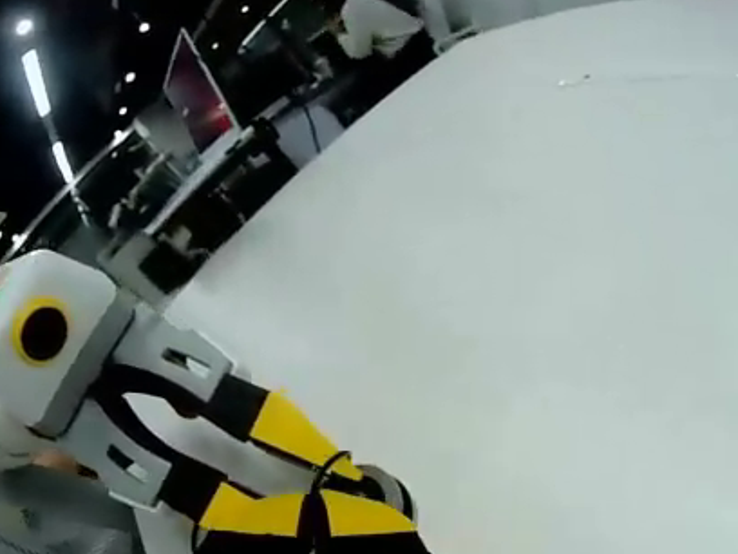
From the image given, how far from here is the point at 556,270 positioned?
0.189 metres

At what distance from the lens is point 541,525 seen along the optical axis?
0.103m

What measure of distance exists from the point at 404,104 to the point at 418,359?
570 mm

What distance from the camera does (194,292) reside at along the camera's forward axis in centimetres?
50.0

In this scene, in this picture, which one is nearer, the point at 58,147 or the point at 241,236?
the point at 241,236

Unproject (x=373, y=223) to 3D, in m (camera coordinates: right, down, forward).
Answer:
(0.005, -0.048, 0.346)

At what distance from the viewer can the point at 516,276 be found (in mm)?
203

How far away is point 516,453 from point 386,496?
54 millimetres

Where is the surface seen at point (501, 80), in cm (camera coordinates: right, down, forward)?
(19.8, -28.0, 47.5)

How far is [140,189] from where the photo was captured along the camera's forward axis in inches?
128.23

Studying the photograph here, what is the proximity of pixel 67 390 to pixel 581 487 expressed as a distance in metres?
0.203

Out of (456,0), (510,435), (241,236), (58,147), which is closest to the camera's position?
(510,435)

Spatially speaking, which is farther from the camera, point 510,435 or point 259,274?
point 259,274

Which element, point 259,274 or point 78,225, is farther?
point 78,225

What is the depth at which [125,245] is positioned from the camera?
10.601ft

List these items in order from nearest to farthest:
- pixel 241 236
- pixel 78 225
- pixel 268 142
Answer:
pixel 241 236
pixel 268 142
pixel 78 225

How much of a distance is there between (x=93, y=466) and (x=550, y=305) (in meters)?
0.225

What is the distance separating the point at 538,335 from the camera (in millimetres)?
167

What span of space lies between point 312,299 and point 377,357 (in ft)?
0.343

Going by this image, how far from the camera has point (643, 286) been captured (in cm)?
14.9

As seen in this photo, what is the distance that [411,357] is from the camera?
0.201 metres

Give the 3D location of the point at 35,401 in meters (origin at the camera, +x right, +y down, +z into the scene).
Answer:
(-0.127, 0.047, 0.100)

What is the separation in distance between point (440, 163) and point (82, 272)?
0.324m
